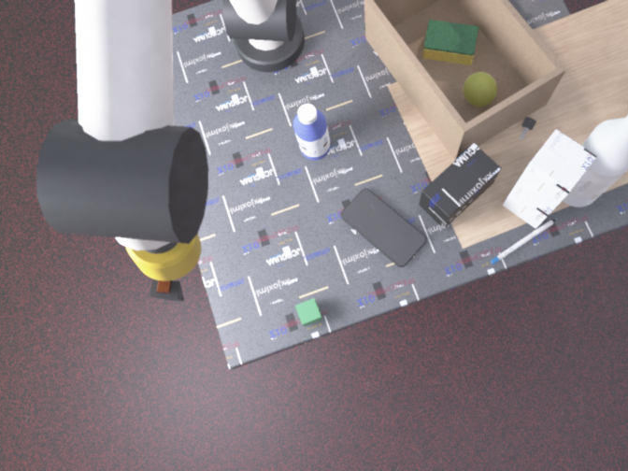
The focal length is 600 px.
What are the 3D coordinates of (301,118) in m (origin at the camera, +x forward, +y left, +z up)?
(0.971, 0.020, 0.190)

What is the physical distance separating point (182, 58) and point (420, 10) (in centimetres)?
47.0

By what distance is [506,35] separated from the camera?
3.448 feet

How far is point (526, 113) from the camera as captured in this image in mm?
1056

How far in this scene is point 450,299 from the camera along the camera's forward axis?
1.792 metres

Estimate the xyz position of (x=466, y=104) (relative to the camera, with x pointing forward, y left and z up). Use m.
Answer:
(1.090, -0.281, 0.241)

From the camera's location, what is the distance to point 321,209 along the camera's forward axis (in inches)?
42.13

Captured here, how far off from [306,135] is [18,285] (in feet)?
4.484

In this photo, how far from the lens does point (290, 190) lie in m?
1.086

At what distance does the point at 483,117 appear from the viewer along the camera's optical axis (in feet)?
3.133

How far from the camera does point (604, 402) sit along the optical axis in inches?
65.80

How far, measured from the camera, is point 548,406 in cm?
168.4

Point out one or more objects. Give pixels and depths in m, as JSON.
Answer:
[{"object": "bottle", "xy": [614, 150], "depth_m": 0.825}, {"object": "sponge", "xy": [450, 42], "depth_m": 1.082}, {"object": "cube", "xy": [308, 312], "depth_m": 0.990}, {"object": "pen", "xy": [522, 241], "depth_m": 1.009}]

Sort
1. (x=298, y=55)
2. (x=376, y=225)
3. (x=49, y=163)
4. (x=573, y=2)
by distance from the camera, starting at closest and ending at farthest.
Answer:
(x=49, y=163)
(x=376, y=225)
(x=298, y=55)
(x=573, y=2)

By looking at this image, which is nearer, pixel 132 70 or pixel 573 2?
pixel 132 70

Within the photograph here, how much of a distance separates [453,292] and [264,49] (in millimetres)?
995

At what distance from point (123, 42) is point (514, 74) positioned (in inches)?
32.04

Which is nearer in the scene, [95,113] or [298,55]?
[95,113]
